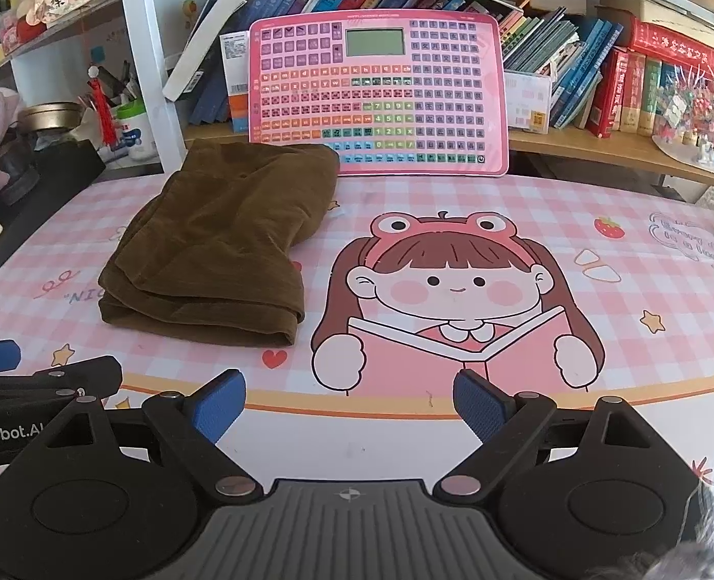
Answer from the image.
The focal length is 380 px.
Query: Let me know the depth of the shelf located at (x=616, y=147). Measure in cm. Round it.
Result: Around 43 cm
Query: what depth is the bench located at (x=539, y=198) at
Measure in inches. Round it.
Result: Around 15 in
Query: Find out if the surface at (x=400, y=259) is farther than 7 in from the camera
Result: Yes
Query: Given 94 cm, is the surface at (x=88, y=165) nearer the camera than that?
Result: Yes
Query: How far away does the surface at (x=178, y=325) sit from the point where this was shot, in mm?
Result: Around 268 mm
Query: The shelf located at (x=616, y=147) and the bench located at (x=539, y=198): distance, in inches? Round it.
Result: Around 8 in
